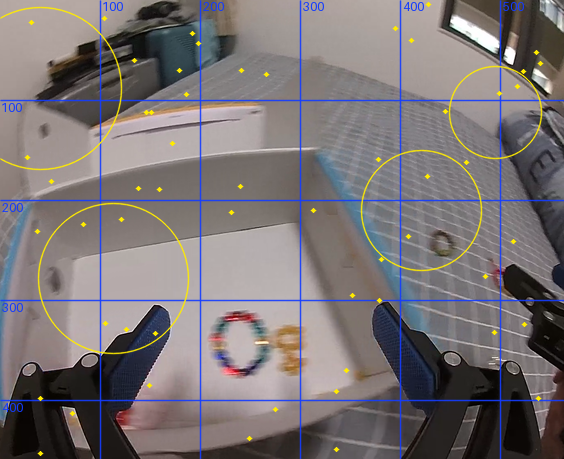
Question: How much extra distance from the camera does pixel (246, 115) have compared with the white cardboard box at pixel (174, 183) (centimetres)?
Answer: Around 21.1 cm.

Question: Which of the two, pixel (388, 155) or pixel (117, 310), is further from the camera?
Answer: Pixel (388, 155).

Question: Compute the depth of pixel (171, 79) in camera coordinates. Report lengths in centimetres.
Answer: Around 82.2 cm.

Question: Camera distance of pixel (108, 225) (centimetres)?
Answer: Around 24.5 cm.

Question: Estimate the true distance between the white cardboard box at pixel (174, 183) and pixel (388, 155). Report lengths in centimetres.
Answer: Around 53.9 cm.

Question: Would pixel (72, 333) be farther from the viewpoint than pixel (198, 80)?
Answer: Nope.

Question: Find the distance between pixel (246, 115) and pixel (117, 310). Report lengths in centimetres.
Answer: Around 40.0 cm.

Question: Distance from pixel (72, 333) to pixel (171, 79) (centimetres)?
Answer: Around 98.3 cm.

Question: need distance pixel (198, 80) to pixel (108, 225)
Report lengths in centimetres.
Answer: Around 79.7 cm.

